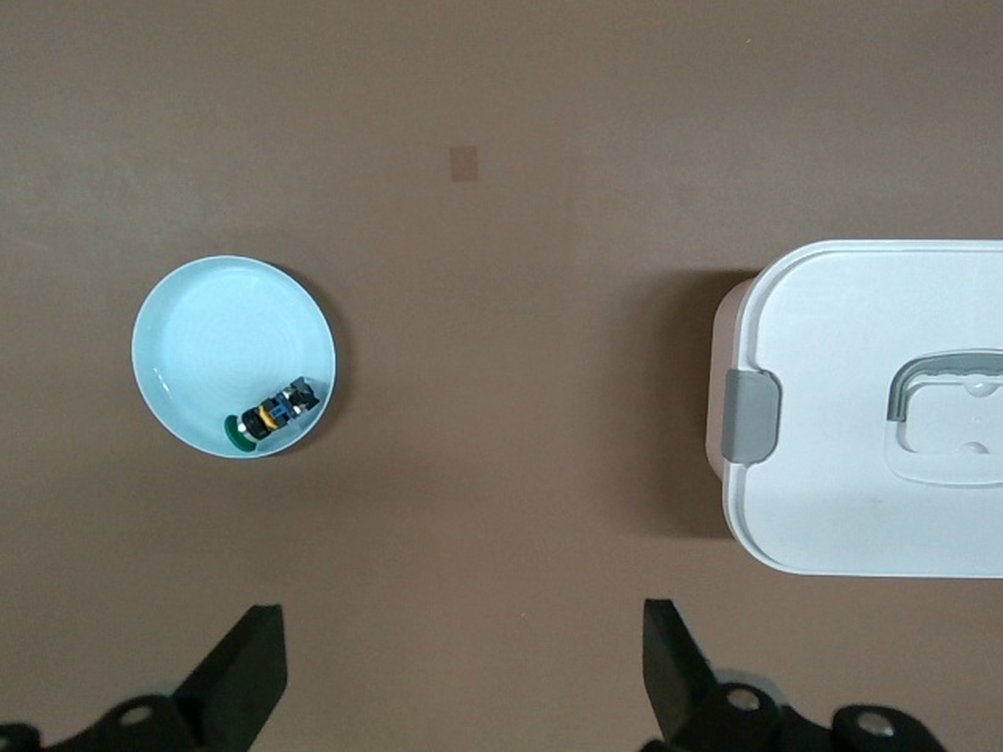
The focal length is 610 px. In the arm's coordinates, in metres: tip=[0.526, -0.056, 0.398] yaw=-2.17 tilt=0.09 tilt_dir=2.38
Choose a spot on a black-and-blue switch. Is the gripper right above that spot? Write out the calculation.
Black-and-blue switch: pixel (275, 415)
Spot straight below the gripper: (501, 371)
Offset right in the picture ≈ -0.200 m
Offset up in the picture ≈ -0.028 m
Picture right, in the arm's axes = (cos(yaw), sin(yaw)) = (cos(-2.17), sin(-2.17)) = (-0.564, -0.826)
Picture up, in the arm's axes = (-sin(yaw), cos(yaw)) = (0.826, -0.564)
Move = offset right × picture right + offset up × picture up = -0.200 × (-0.564, -0.826) + (-0.028) × (0.826, -0.564) = (0.090, 0.181) m
Target = tip + move = (0.526, -0.056) + (0.090, 0.181) = (0.616, 0.125) m
Distance to move = √(0.090² + 0.181²) = 0.202 m
Lined up (within 0.02 m)? 0.202 ≥ 0.02, so no
